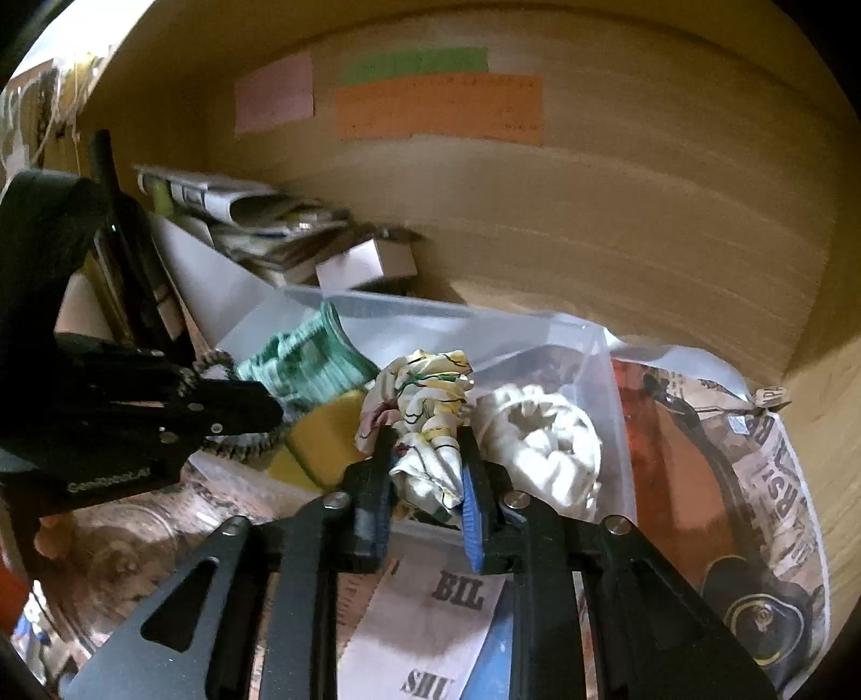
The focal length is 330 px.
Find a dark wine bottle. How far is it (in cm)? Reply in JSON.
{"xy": [145, 292], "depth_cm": 24.0}
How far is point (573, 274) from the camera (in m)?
0.276
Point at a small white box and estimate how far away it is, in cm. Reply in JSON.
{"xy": [372, 261], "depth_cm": 27.8}
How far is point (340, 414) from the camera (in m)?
0.160
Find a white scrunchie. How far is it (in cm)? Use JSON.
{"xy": [530, 448], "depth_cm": 11.8}
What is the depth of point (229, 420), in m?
0.132
